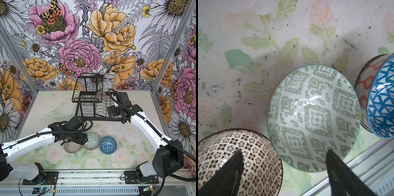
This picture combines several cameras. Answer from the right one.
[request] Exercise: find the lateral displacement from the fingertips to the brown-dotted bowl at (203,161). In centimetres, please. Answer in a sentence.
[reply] Relative to the jaws, the side-to-side position of the brown-dotted bowl at (203,161) is 10.7 centimeters left.
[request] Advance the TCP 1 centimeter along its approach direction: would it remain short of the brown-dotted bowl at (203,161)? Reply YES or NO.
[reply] YES
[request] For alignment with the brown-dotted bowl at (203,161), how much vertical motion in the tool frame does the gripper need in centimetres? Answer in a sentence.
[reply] In the end effector frame, the vertical misalignment between the approach axis and the brown-dotted bowl at (203,161) is 5.2 centimeters down.
